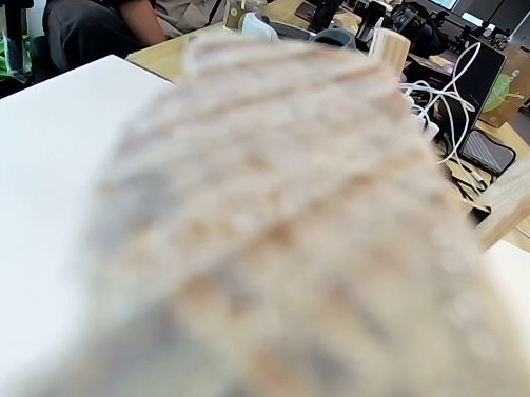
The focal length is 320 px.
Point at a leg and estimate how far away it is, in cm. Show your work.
Position in the image: (86, 32)
Opposite edges: (48, 37), (122, 20)
Size in the image = sqrt((122 - 48)^2 + (37 - 20)^2) = 76 px
Physical size: about 18.0 cm
Distance from the camera = focal length * physical size / size in the image = 320 * 18.0 / 76 = 75.8 cm
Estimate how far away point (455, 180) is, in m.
0.70
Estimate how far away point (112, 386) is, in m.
0.16
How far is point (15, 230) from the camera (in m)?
0.26
